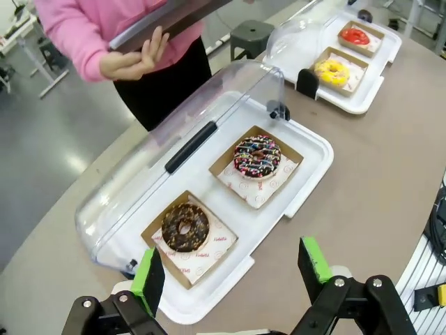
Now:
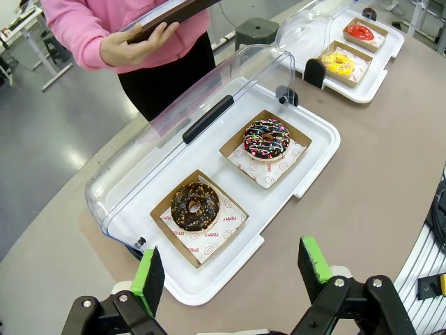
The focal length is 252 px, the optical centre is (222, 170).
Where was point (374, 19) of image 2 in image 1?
[370, 20]
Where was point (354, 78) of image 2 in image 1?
[349, 87]
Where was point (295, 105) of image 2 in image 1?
[287, 119]
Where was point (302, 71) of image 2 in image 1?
[294, 81]
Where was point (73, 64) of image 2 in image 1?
[70, 71]
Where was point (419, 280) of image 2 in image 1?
[415, 291]
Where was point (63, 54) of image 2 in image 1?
[59, 60]
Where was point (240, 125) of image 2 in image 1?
[231, 142]
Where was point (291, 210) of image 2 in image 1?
[283, 229]
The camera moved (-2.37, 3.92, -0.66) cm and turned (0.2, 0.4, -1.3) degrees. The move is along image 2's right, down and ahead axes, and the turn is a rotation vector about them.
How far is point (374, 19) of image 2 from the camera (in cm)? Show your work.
Same point in image 1: (370, 20)
Lens distortion: too large to triangulate
Estimated depth ≈ 66.8 cm
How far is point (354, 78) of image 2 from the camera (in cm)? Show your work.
Same point in image 1: (349, 87)
Lens distortion: too large to triangulate
Estimated depth ≈ 57.8 cm
